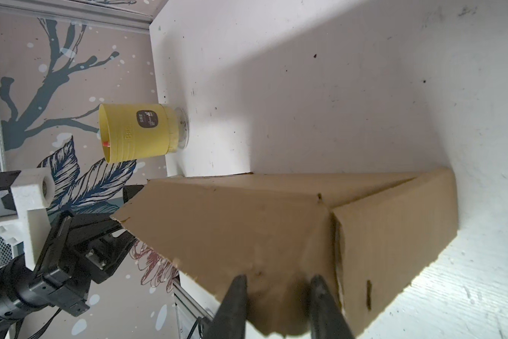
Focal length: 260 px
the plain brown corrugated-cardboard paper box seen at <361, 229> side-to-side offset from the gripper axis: Right 4 cm.
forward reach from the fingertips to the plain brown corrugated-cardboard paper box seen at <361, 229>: 2 cm.
